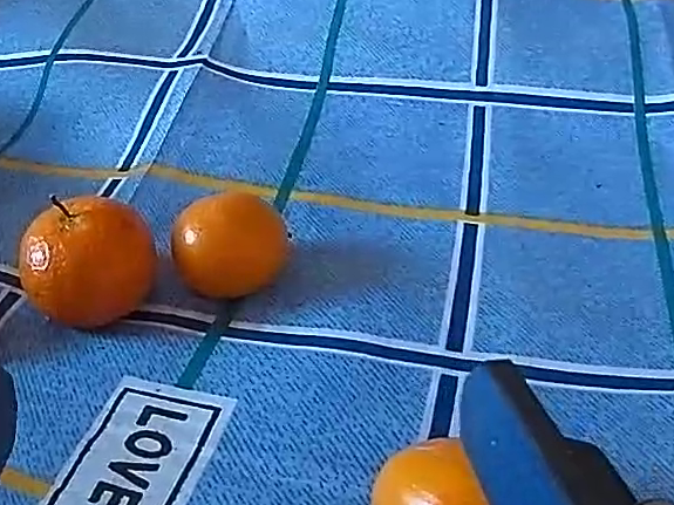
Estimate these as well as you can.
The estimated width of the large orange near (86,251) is 4.6 centimeters.
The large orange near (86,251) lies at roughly 22.7 centimeters from the camera.
